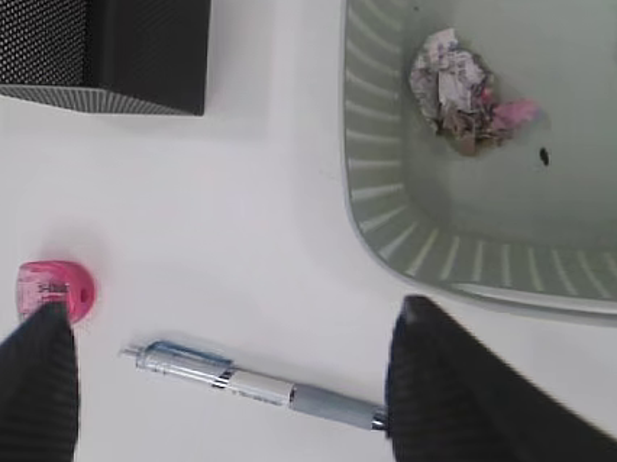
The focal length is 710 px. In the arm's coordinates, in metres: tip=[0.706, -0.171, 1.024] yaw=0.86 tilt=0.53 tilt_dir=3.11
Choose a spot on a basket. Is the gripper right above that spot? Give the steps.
Basket: pixel (377, 199)
Where the gripper would land: (356, 231)
Offset right in the image ≈ 0.002 m
Offset up in the image ≈ 0.010 m
Image right, in the arm's axes = (cos(yaw), sin(yaw)) = (cos(0.86), sin(0.86)) = (0.652, 0.758)
Image up, in the arm's axes = (-sin(yaw), cos(yaw)) = (-0.758, 0.652)
Move = offset right × image right + offset up × image up = 0.002 × (0.652, 0.758) + 0.010 × (-0.758, 0.652) = (-0.006, 0.008) m
New position = tip + move = (0.706, -0.171) + (-0.006, 0.008) = (0.700, -0.163) m
Length of the move = √((-0.006)² + 0.008²) = 0.010 m
Lined up (within 0.02 m)? 0.010 < 0.02, so yes
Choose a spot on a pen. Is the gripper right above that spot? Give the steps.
Pen: pixel (261, 387)
Where the gripper would land: (356, 231)
Offset right in the image ≈ -0.060 m
Offset up in the image ≈ -0.087 m
Image right, in the arm's axes = (cos(yaw), sin(yaw)) = (cos(0.86), sin(0.86)) = (0.652, 0.758)
Image up, in the arm's axes = (-sin(yaw), cos(yaw)) = (-0.758, 0.652)
Move = offset right × image right + offset up × image up = -0.060 × (0.652, 0.758) + (-0.087) × (-0.758, 0.652) = (0.027, -0.102) m
New position = tip + move = (0.706, -0.171) + (0.027, -0.102) = (0.733, -0.273) m
Length of the move = √(0.027² + (-0.102)²) = 0.106 m
Lined up (within 0.02 m)? 0.106 ≥ 0.02, so no
